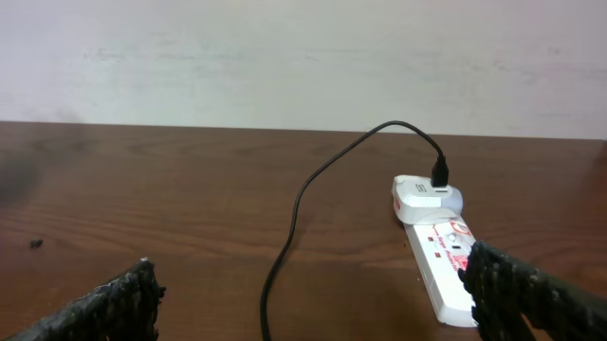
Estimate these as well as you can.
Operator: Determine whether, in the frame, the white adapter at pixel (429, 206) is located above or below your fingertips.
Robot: Above.
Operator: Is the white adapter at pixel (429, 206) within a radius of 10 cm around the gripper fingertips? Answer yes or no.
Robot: No.
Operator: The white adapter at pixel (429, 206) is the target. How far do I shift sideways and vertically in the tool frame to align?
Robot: Right: 13.3 cm, down: 9.8 cm.
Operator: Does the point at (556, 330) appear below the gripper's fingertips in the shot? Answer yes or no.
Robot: Yes.
